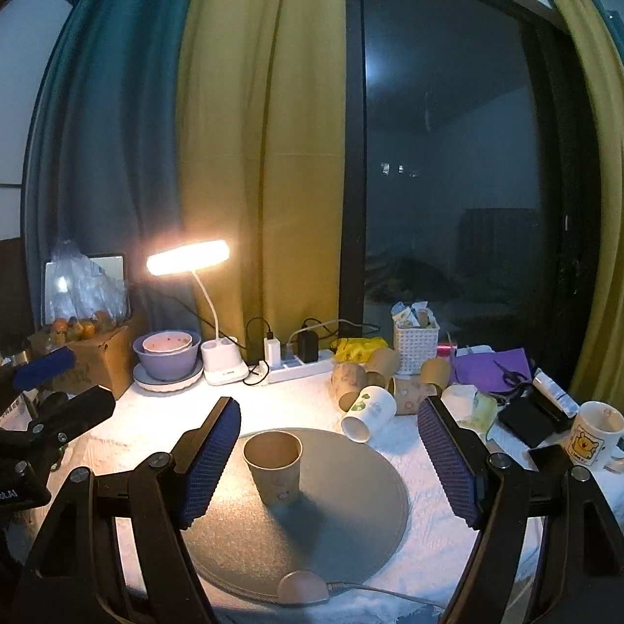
Measure longest side of the white cup at x=372, y=408. -> 10.1 cm
How far off is the white desk lamp at x=223, y=364 from whoever took this picture? -> 66.7 cm
Work out how far the white cup at x=372, y=408 is from the camera's viewpoint. -> 45.7 cm
Where along the depth axis is the white woven basket at x=415, y=344, counting from the camera? -> 65.9 cm
If you stretched a string from the white woven basket at x=415, y=344 straight to the white desk lamp at x=223, y=364, how long would it be? -> 44.5 cm
